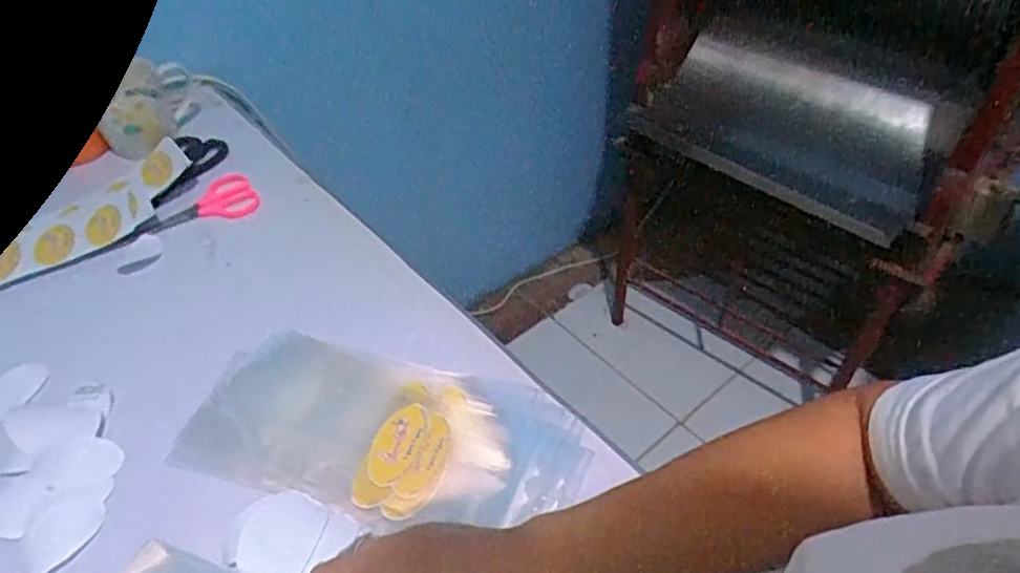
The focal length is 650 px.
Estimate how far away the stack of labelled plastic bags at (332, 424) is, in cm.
48.2
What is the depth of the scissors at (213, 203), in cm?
68.8
